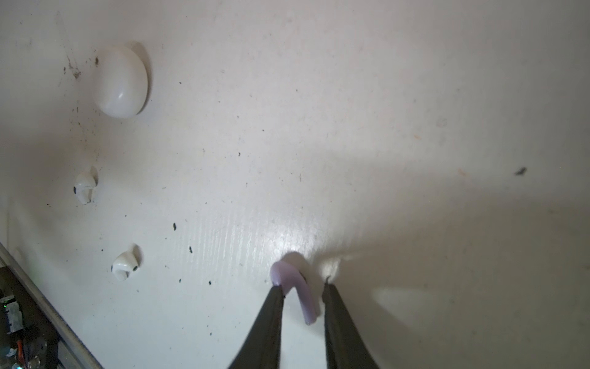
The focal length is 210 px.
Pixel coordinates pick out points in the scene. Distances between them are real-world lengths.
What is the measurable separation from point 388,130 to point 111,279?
259 millimetres

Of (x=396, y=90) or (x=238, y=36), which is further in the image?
(x=238, y=36)

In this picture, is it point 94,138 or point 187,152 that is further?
point 94,138

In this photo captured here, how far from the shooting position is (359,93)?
9.1 cm

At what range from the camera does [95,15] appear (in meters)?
0.188

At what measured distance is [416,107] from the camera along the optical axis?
0.272ft

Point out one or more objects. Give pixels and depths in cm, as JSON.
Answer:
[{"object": "pale lavender stemmed plastic earbud", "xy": [305, 300], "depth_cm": 10.4}, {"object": "white tabletop", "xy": [383, 128], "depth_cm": 8.8}]

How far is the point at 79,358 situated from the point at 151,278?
0.172 meters

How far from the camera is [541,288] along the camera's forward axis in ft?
0.231

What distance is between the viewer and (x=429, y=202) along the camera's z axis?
8.3 cm

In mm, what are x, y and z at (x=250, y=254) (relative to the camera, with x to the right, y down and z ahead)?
(-30, 42, 121)

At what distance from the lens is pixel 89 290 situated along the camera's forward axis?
21.0 centimetres

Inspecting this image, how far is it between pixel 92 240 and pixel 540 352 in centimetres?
31.8

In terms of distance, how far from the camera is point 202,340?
0.463 feet

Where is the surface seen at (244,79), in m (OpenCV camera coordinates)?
(-0.033, -0.053, 0.117)

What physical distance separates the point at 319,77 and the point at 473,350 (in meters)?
0.123

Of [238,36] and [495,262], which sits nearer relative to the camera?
[495,262]

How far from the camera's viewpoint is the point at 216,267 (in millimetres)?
132
